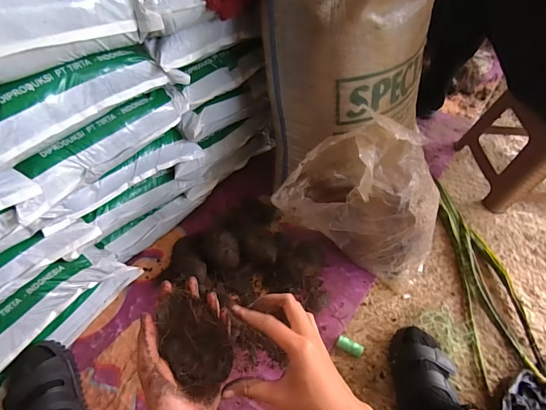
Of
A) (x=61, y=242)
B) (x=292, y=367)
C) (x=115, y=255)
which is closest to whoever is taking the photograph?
(x=292, y=367)

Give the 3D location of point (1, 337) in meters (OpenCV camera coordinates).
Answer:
(-0.439, 0.214, 0.566)

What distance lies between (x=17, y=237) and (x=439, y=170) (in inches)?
38.40

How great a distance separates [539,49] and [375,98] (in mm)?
394

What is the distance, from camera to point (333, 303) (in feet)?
2.493

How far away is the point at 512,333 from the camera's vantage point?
0.735 m

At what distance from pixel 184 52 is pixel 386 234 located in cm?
50.0

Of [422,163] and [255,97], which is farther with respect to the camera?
[255,97]

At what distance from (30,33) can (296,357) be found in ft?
1.566

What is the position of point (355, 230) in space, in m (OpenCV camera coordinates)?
(0.162, 0.050, 0.687)

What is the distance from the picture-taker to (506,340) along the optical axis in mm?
726

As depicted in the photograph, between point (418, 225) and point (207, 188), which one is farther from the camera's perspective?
point (207, 188)

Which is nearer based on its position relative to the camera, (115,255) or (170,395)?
(170,395)

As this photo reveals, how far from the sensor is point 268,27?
630mm

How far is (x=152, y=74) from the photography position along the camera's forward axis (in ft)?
1.917

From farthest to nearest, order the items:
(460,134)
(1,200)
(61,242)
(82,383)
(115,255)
(460,134), (115,255), (82,383), (61,242), (1,200)

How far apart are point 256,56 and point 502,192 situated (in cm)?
69.2

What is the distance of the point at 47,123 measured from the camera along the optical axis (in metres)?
0.479

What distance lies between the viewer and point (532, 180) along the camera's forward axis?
2.710 feet

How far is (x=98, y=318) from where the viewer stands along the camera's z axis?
72.4 cm

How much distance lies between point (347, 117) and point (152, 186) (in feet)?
1.381

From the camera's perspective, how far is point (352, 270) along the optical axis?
0.798 meters

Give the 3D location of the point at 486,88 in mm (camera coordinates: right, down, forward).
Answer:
(745, -407, 1221)
